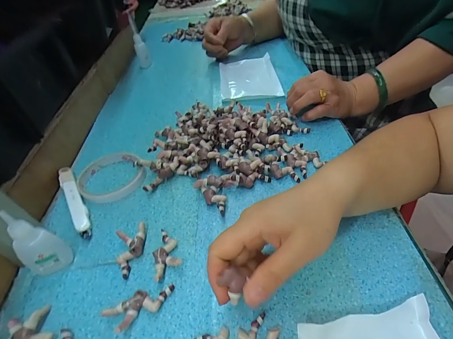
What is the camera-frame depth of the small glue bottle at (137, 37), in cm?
61.0
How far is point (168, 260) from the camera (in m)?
0.261
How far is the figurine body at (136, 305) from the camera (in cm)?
23.2
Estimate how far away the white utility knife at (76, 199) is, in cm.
32.3
